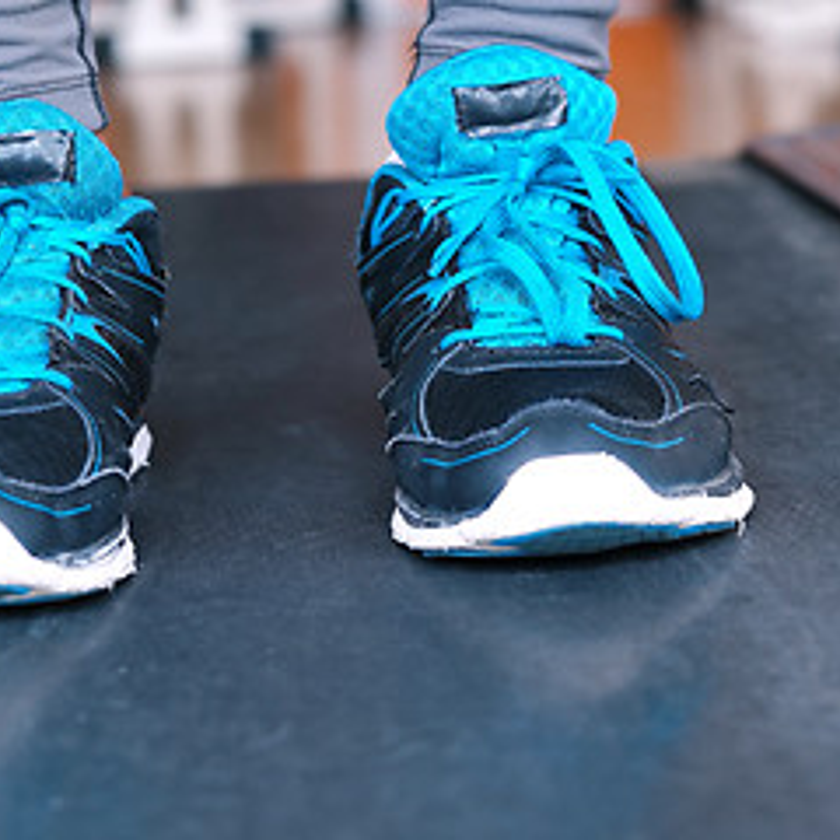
the shoe tongue at <495, 110> depth estimate (inches): 32
distance from camera to the black sneaker at <533, 323> (inches): 30
point <586, 722> depth (from camera) (inches): 26
point <495, 449> observed depth (inches): 29
sensor-to-point <36, 393> distance (inches): 30
point <512, 484> depth (from camera) (inches): 29
